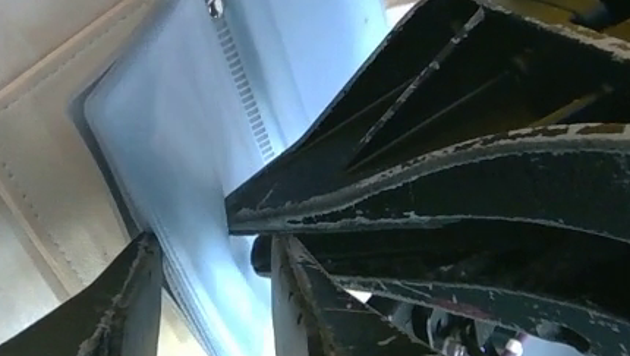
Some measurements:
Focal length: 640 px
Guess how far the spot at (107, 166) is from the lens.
15.7 cm.
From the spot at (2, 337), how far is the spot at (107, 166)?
4.9 cm.
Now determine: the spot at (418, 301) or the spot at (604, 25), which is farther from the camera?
The spot at (418, 301).
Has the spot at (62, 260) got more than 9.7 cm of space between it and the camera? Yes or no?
Yes.
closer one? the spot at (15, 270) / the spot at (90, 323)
The spot at (90, 323).
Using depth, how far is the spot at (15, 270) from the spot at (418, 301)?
9.3 cm.
